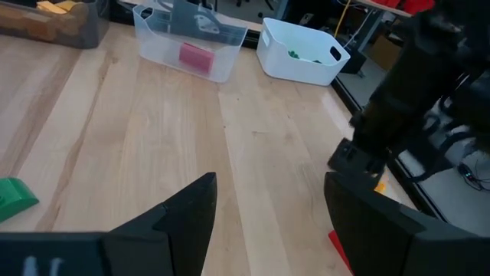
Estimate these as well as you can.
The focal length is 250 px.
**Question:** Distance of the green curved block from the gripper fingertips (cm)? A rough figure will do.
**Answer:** 23 cm

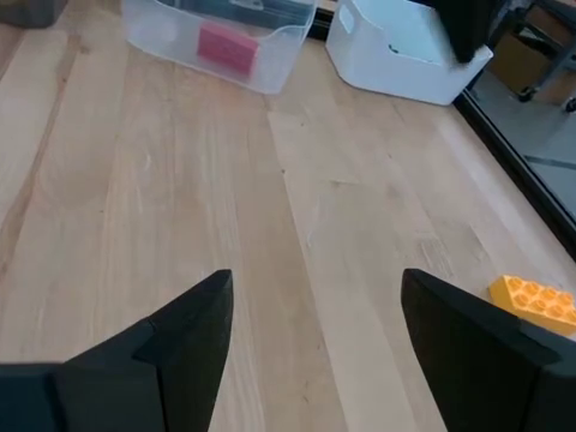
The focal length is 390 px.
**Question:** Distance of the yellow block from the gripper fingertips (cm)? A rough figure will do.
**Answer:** 26 cm

